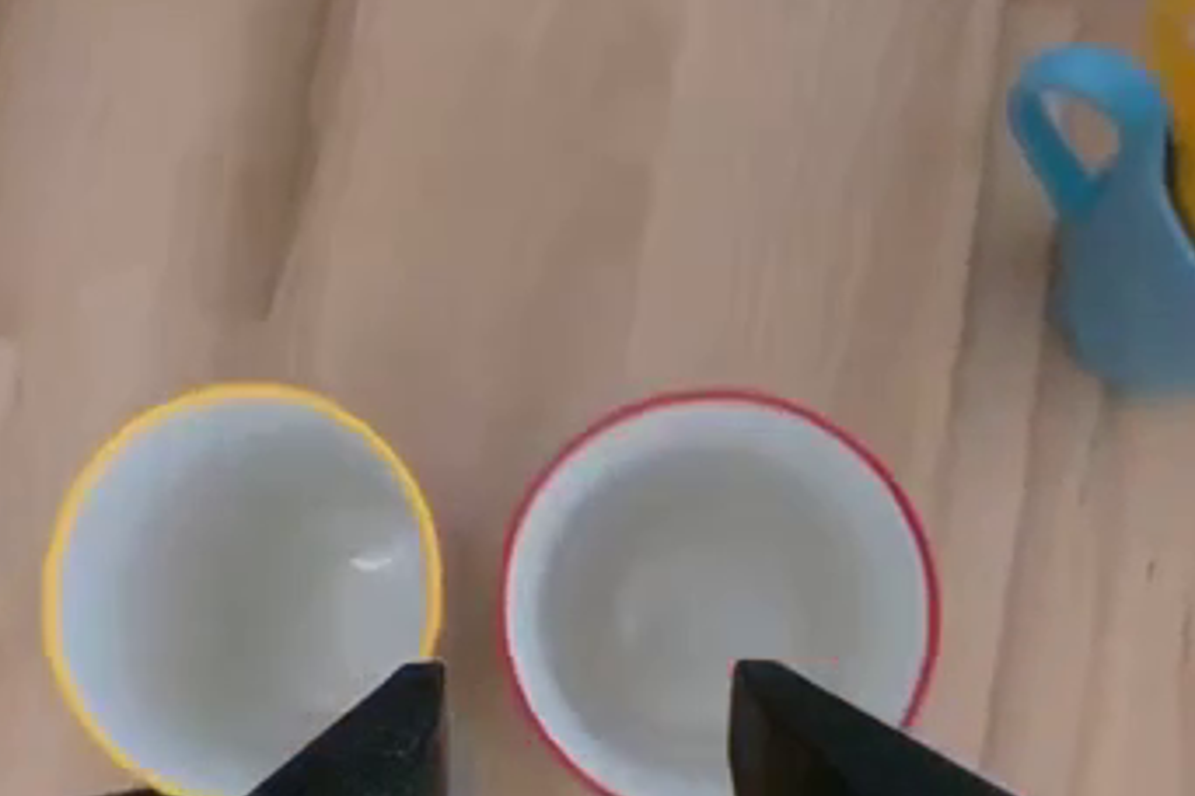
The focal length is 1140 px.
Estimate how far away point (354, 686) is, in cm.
33.2
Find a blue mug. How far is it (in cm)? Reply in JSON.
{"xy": [1168, 329], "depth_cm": 29.8}
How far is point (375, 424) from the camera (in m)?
0.345
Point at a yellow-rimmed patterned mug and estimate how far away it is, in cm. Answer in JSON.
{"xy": [242, 560], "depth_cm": 29.9}
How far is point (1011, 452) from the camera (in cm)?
35.8
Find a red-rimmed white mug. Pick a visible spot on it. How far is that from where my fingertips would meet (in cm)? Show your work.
Where the fingertips would meet: pixel (602, 700), depth ≈ 10.9 cm
Red-rimmed white mug: pixel (662, 570), depth ≈ 33.3 cm
Ahead = object depth - fingertip depth = 33.3 - 10.9 = 22.4 cm
Right of the fingertips ≈ 3.9 cm
Down from the fingertips ≈ 0.0 cm
Distance = sqrt(ahead^2 + right^2 + down^2) = sqrt(22.4^2 + 3.9^2 + 0.0^2) = 22.7 cm
